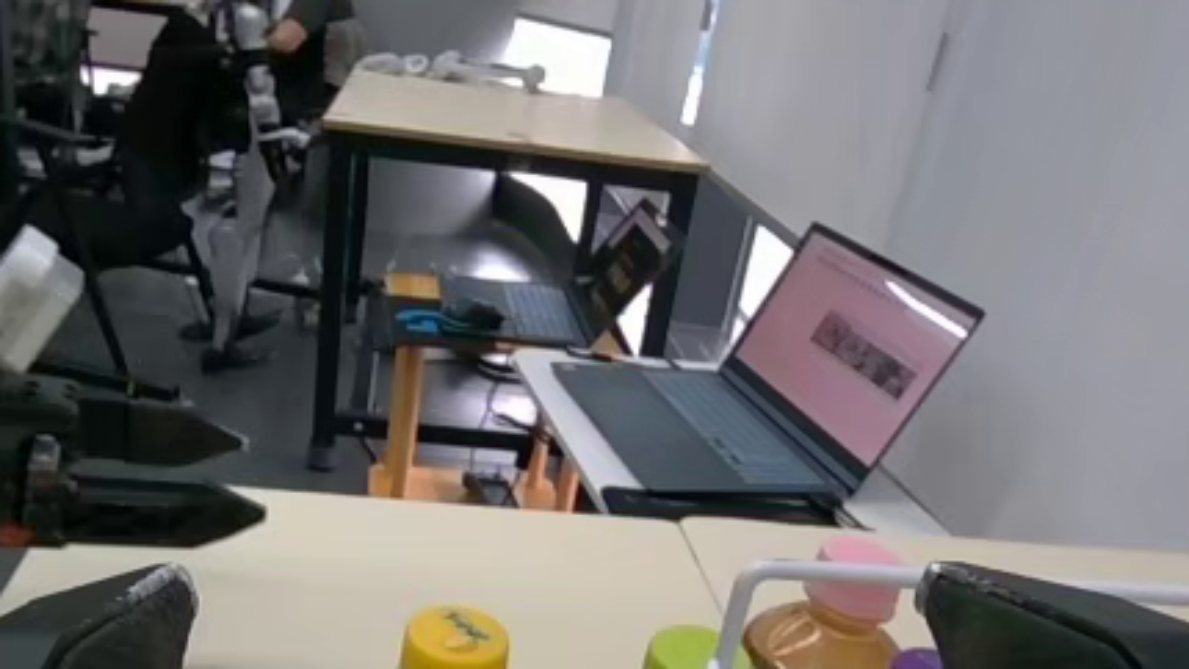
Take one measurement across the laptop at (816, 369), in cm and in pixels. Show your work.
Actual size ~ 36.1 cm
Edge pixels: (630, 470), (954, 296)
Size in pixels = sqrt((954 - 630)**2 + (470 - 296)**2) = 368 px
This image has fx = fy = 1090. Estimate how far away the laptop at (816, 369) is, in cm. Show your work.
Distance = focal length * actual size / size in pixels = 1090 * 36.1 / 368 = 106.9 cm
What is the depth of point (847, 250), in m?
1.178
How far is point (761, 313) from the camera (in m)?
1.261
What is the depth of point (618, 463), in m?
1.065
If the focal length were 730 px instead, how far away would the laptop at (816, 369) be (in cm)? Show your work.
Distance = focal length * actual size / size in pixels = 730 * 36.1 / 368 = 71.6 cm
